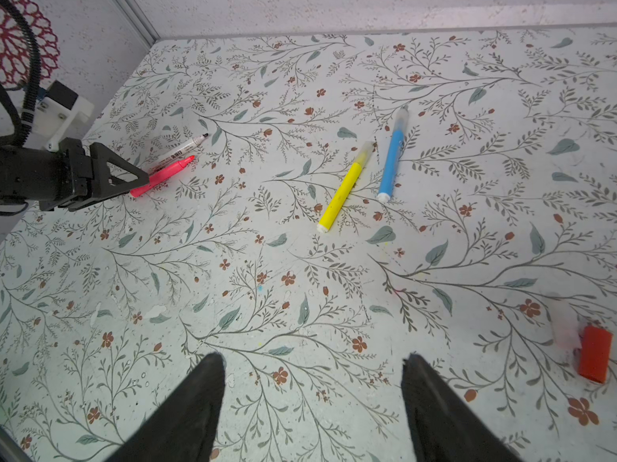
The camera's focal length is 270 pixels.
If the blue pen at (390, 156) were reflected across the gripper in the camera view, which side of the gripper would it end up on, left or right?
left
Stitching this image onto the right end of a panorama, would the red pen cap at (594, 353) sit nearer the stitch line than the far edge?
no
Of the red pen cap at (594, 353) and the yellow pen at (346, 188), how many sit further right in the photo than the yellow pen at (346, 188): one or none?
one
